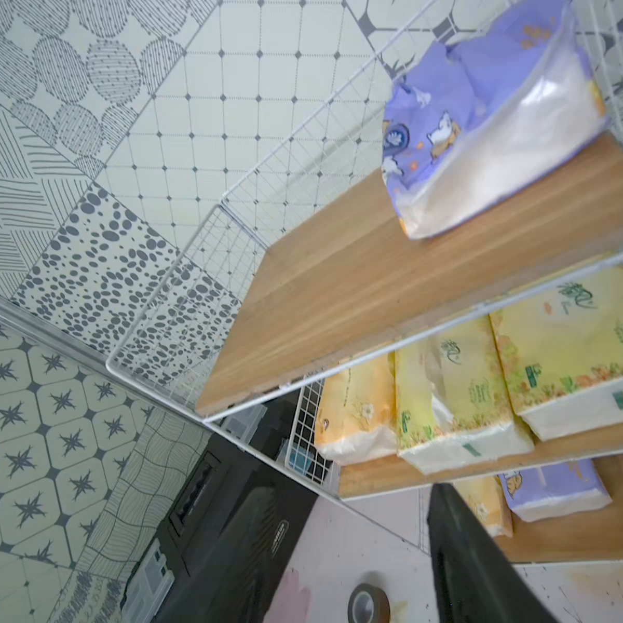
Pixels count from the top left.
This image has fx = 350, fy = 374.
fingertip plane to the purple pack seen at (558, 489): 0.196 meters
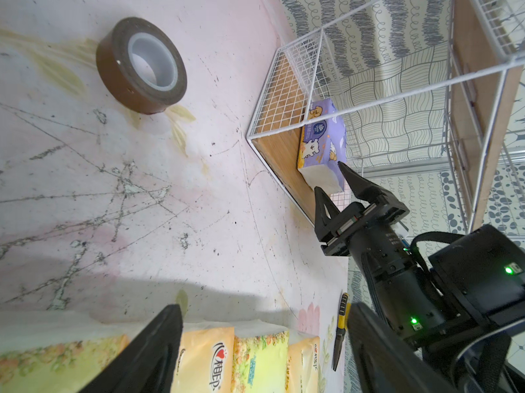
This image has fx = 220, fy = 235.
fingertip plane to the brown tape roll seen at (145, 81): 0.111 meters
